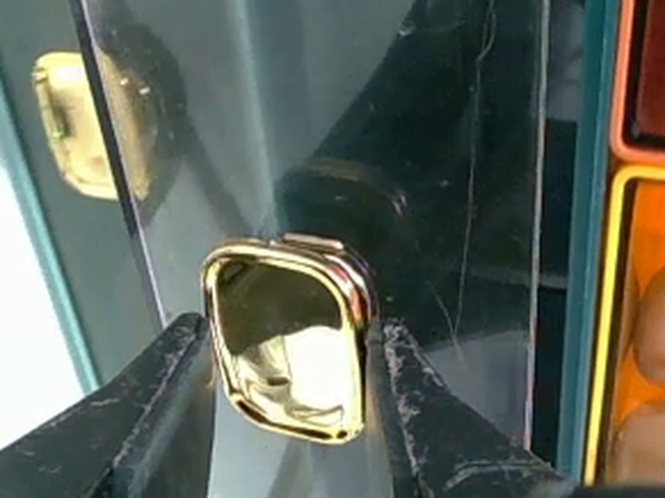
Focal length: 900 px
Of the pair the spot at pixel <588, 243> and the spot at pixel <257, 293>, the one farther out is the spot at pixel <588, 243>.
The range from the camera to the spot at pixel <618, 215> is 18.9 centimeters.
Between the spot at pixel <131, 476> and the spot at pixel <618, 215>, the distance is 13.1 centimeters.
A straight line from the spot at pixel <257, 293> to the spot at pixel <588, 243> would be 8.6 centimeters long.
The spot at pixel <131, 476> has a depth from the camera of 9.0 centimeters.
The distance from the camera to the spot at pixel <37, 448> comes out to 9.0 centimeters.
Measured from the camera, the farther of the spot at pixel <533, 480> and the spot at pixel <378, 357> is the spot at pixel <378, 357>.
